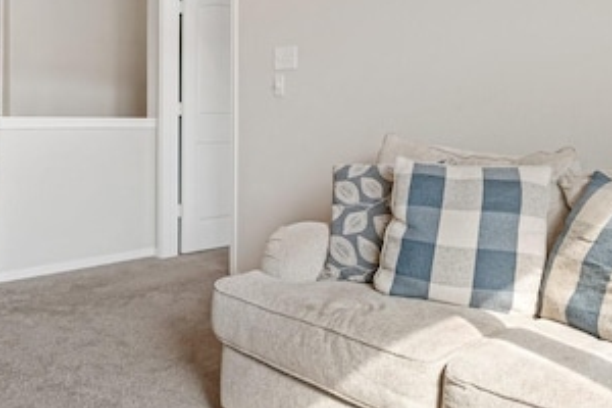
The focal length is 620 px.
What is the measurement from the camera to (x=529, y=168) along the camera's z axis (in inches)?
73.9

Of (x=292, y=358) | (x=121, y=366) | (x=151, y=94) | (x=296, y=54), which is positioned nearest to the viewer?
(x=292, y=358)

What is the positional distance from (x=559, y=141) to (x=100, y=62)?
156 inches

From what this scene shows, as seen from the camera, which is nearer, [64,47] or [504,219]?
[504,219]

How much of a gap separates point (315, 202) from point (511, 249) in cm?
150

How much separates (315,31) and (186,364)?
5.46 feet

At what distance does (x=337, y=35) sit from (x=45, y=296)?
2.07m

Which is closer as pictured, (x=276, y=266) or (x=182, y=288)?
(x=276, y=266)

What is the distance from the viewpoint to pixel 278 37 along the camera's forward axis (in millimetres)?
3270

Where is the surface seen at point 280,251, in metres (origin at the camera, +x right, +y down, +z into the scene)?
(-0.09, 0.15, 2.10)

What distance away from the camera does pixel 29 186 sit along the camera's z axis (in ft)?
12.1

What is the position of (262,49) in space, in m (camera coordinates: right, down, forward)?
(-0.25, -0.87, 3.39)

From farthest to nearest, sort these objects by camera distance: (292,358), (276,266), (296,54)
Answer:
(296,54)
(276,266)
(292,358)

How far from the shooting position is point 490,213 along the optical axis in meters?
1.83

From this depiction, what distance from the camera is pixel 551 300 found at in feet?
5.60

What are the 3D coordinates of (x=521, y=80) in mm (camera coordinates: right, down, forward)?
(809, -470, 2309)

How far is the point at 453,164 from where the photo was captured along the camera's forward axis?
2131 mm

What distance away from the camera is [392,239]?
77.4 inches

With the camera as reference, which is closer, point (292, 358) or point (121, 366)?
point (292, 358)

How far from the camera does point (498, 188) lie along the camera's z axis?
1853 mm

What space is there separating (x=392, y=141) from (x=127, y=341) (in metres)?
1.44

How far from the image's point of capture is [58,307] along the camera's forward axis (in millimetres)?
3222

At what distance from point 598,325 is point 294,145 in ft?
6.38
